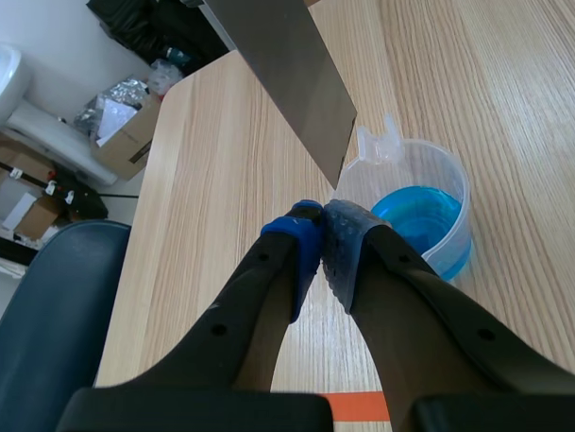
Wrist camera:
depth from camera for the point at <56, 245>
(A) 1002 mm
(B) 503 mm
B
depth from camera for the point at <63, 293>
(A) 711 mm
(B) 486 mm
B
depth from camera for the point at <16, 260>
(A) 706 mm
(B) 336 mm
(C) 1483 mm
C
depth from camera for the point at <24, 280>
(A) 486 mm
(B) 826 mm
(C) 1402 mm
A
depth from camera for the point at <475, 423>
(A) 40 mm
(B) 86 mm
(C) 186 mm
A
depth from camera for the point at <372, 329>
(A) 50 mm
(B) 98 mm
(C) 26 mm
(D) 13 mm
B
